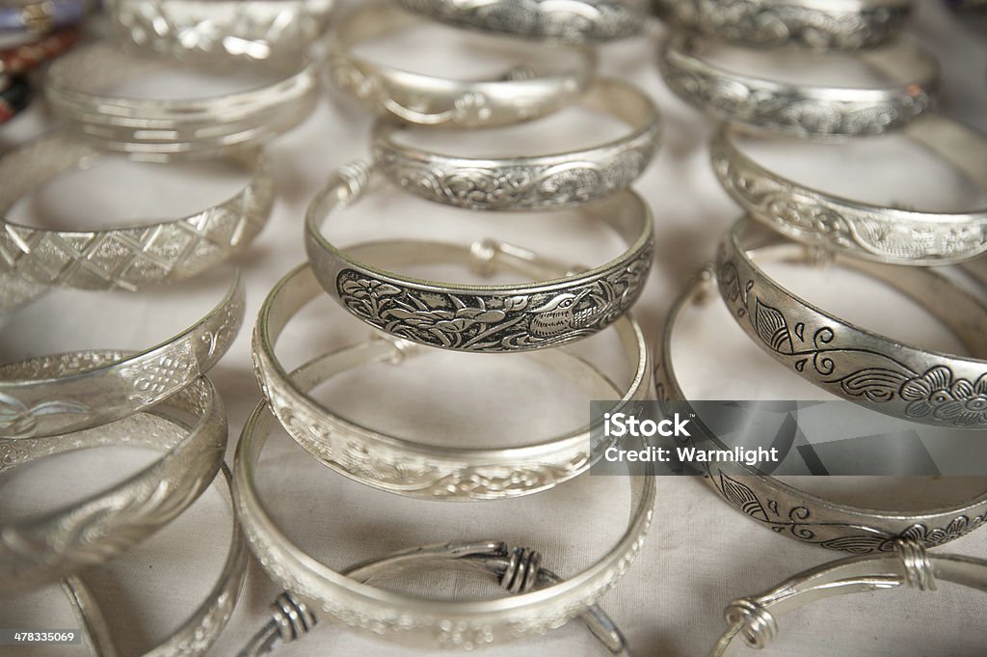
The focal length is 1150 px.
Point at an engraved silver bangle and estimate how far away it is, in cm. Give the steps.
Location: (416, 610)
Endpoints: (251, 547), (594, 601)
Size in pixels = √((594 − 251)² + (601 − 547)²) = 347 px
Physical size ≈ 5.7 cm
Distance from the camera = focal length × physical size ÷ size in pixels = 1150 × 5.7 ÷ 347 = 18.9 cm
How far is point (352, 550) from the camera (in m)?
0.21
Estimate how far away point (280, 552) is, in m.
0.19
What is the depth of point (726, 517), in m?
0.23
